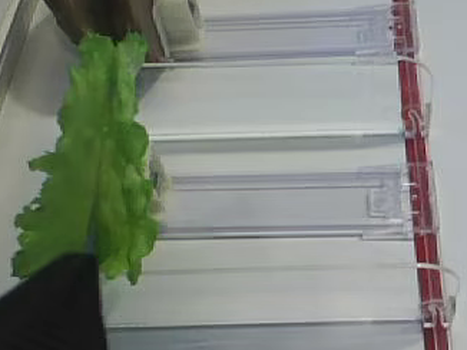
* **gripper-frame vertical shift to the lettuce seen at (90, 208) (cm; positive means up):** -5.1
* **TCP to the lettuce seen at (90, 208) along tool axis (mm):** 133
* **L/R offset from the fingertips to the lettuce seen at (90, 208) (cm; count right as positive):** -8.1
